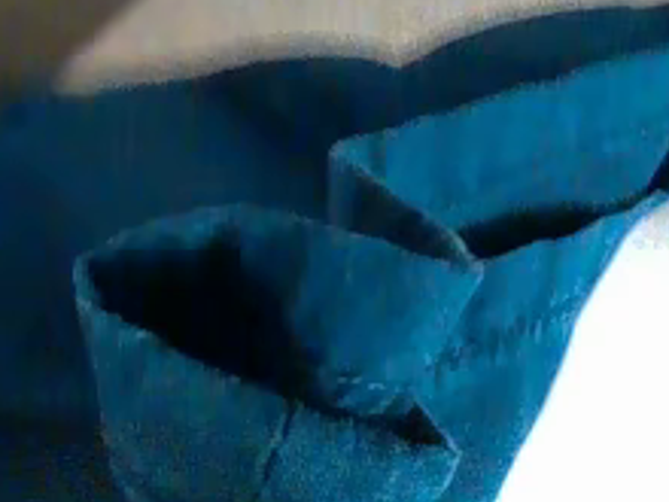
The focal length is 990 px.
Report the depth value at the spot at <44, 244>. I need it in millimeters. Approx. 341 mm
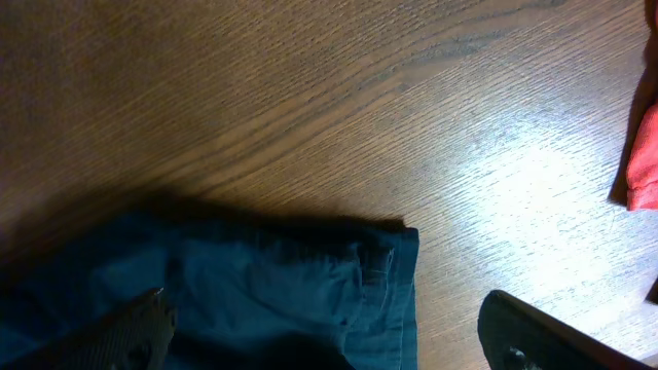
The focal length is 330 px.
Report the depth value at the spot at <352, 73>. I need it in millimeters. Approx. 190 mm
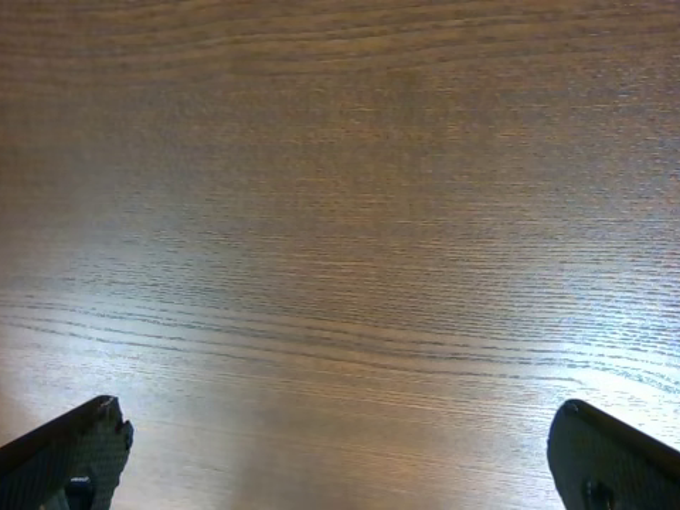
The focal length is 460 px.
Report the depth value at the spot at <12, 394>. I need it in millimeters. Approx. 367 mm
